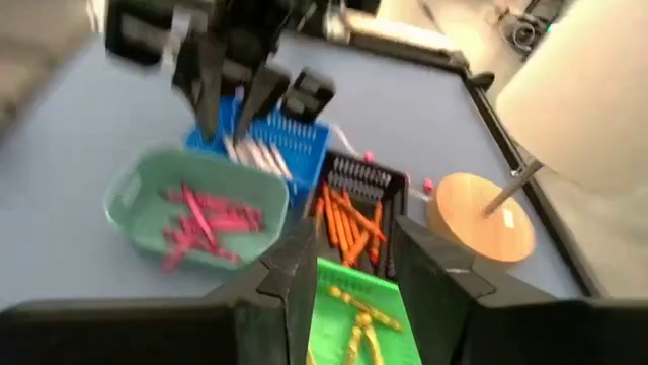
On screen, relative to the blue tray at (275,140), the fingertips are lower.
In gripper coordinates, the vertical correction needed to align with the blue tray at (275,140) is 5.2 centimeters down.
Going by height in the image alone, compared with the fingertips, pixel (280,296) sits lower.
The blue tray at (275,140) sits 36.9 centimeters from the gripper's fingertips.
